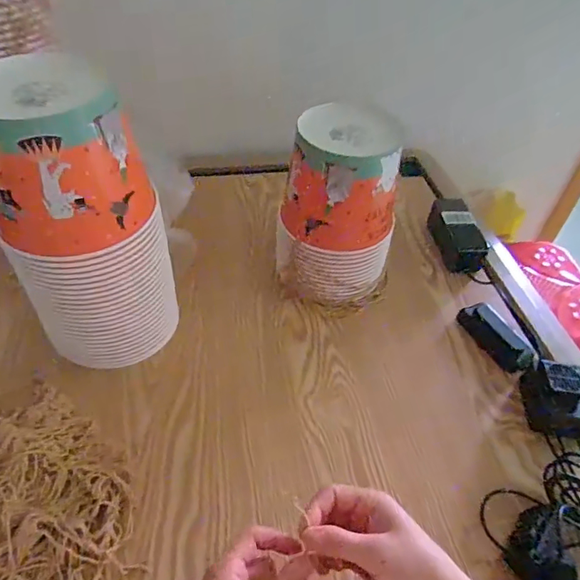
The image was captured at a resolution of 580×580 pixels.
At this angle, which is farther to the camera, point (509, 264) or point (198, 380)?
point (509, 264)

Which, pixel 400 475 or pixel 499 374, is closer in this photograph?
pixel 400 475

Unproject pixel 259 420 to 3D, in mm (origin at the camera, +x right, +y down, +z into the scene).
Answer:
(-36, 152, 551)

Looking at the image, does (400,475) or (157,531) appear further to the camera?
(400,475)

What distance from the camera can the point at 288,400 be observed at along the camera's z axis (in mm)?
570

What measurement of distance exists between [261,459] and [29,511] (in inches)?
8.85

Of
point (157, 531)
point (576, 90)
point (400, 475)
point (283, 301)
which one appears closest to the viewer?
point (157, 531)

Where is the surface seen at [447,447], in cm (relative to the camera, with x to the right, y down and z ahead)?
(18.0, 18.1, 54.0)

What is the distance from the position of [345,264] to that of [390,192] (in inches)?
4.40

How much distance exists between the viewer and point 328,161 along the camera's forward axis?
538mm

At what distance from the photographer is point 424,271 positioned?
2.409 feet

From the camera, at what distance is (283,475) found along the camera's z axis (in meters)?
0.51

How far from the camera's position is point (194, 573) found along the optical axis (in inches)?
17.40

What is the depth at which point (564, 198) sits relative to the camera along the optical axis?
1348 mm

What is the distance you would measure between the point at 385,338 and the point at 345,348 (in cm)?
5.9

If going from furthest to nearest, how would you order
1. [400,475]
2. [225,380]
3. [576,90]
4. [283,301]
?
[576,90] → [283,301] → [225,380] → [400,475]

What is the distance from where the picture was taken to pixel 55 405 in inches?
20.98

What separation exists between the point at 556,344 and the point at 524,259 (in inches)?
16.60

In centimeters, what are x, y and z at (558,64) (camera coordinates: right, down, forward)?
(67.1, -56.4, 117.6)

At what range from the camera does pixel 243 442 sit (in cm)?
53.1

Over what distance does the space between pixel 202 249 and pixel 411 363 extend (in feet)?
1.15

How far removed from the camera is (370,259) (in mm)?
646

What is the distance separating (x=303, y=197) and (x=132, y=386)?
0.32 meters
